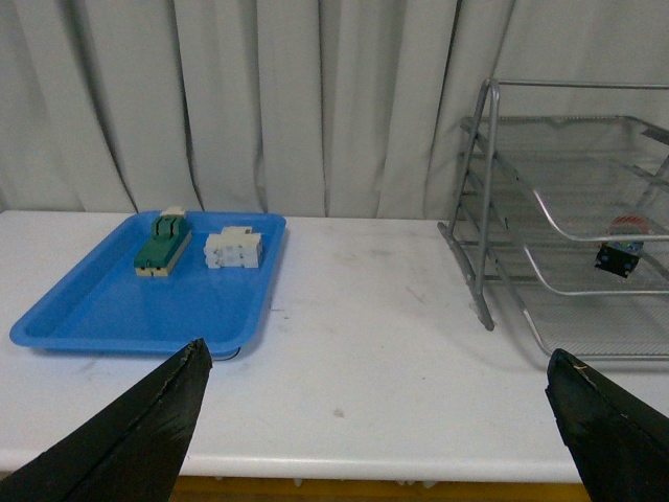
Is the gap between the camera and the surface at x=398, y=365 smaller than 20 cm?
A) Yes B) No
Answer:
B)
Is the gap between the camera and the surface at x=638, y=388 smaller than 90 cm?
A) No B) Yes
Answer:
B)
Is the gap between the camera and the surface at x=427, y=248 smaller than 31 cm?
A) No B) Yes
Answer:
A)
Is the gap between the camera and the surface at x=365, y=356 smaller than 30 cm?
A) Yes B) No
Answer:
B)
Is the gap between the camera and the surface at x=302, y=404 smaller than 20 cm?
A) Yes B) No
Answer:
B)
